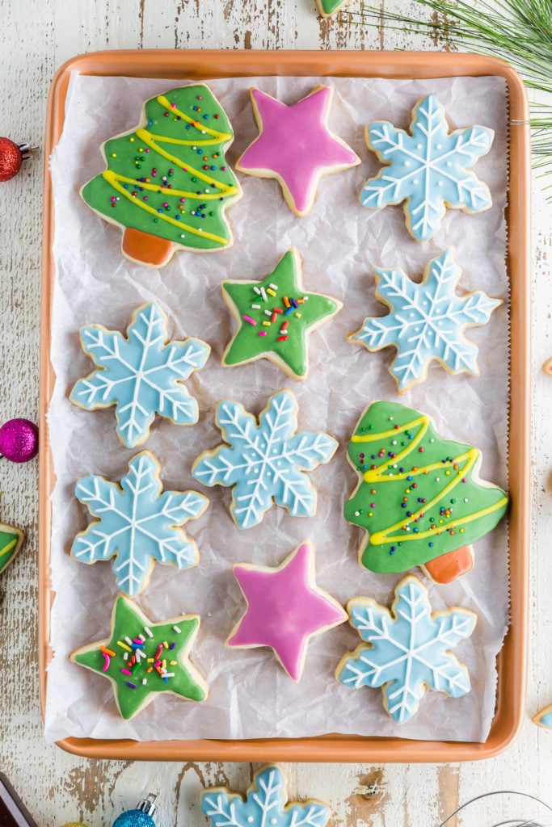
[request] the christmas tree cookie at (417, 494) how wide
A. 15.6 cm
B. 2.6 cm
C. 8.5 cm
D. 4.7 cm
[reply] C
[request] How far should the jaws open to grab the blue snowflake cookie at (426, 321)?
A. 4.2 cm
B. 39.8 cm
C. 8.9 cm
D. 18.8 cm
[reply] C
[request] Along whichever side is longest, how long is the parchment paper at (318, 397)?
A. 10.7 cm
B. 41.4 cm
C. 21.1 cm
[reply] B
